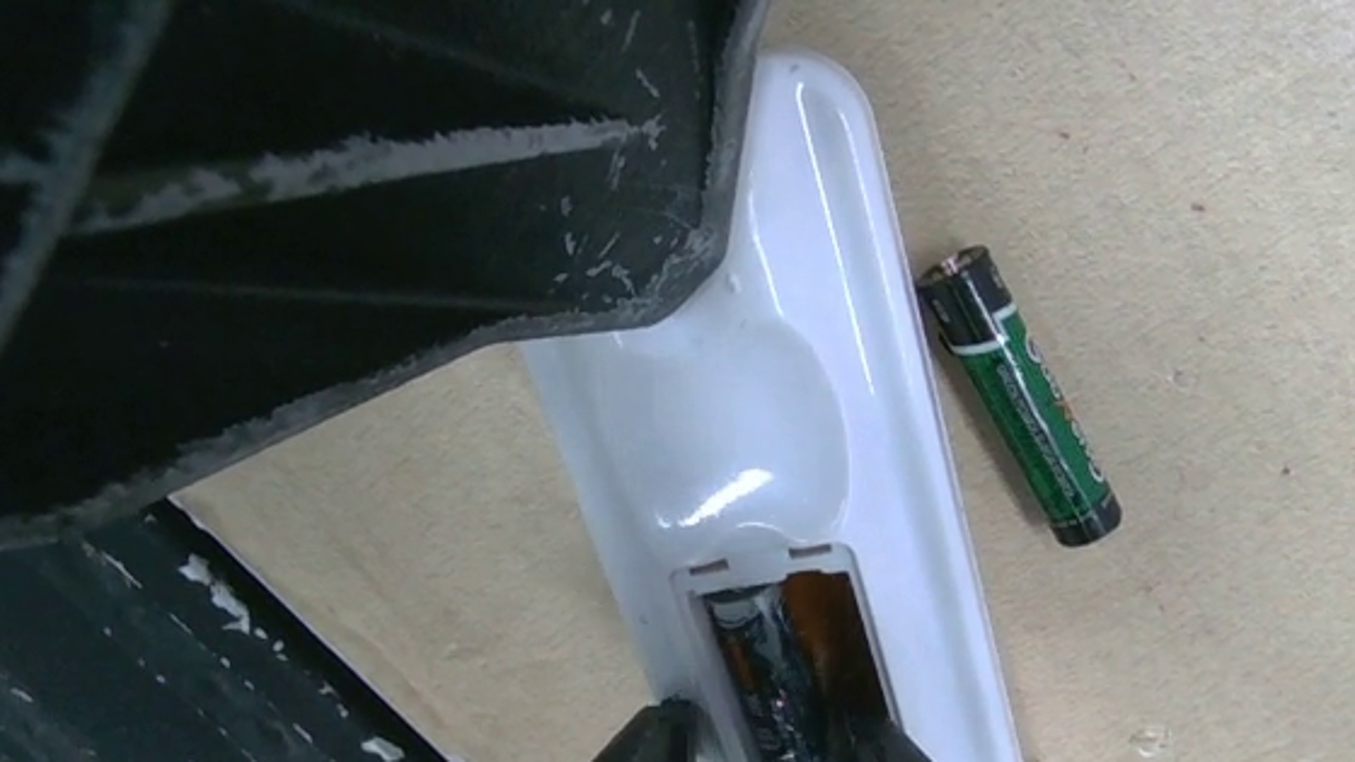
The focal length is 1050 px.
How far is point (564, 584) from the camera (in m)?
0.160
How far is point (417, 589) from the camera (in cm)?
16.2
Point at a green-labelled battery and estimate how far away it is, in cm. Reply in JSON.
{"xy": [964, 293], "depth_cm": 12.9}
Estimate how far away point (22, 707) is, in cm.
17.1
